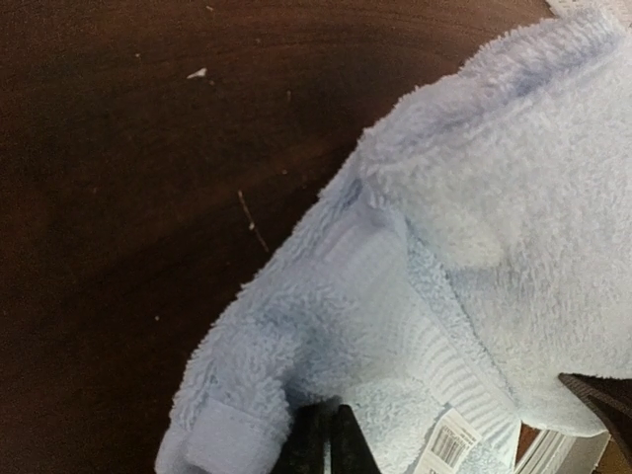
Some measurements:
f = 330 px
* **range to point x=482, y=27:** 15cm.
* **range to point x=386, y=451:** 10cm.
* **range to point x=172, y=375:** 8cm.
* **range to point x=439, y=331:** 11cm.
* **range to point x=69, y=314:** 6cm.
